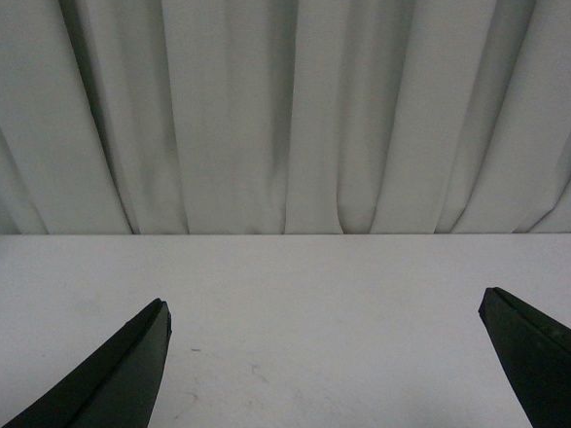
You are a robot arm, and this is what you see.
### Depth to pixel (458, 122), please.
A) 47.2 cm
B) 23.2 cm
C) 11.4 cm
A) 47.2 cm

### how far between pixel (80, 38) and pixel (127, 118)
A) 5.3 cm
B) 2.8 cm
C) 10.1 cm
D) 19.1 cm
C) 10.1 cm

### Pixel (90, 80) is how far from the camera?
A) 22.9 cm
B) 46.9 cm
B) 46.9 cm

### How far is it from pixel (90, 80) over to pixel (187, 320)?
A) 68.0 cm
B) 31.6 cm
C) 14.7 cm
B) 31.6 cm

